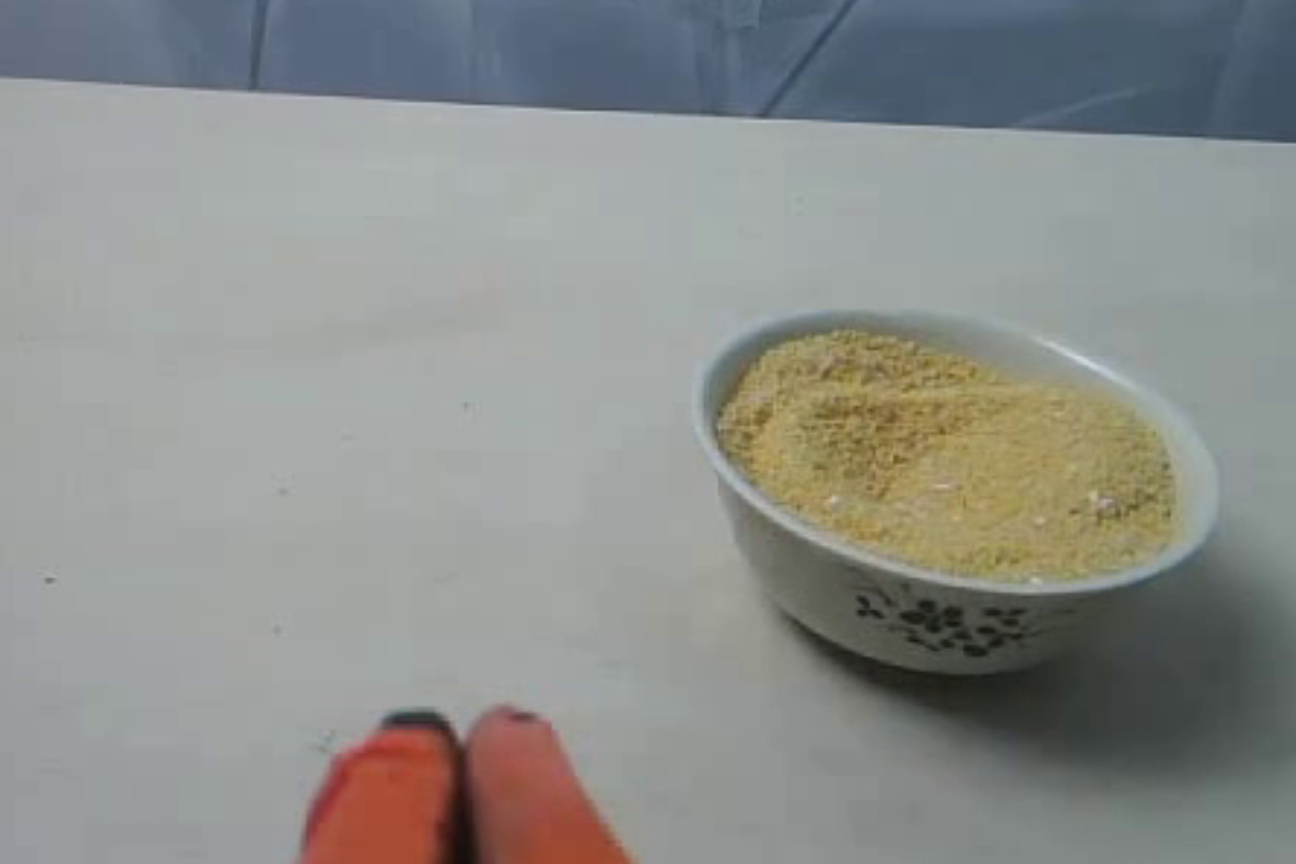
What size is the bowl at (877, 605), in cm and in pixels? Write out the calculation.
True span: about 11.7 cm
Edge pixels: (721, 482), (1216, 507)
Span in the image = sqrt((1216 - 721)^2 + (507 - 482)^2) = 496 px
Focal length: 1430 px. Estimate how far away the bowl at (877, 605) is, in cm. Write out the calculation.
Depth = focal length * true span / span in the image = 1430 * 11.7 / 496 = 33.7 cm
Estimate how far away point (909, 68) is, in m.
0.772
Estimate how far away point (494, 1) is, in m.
0.771
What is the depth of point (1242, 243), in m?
0.569
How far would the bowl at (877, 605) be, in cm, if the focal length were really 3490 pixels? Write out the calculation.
Depth = focal length * true span / span in the image = 3490 * 11.7 / 496 = 82.3 cm
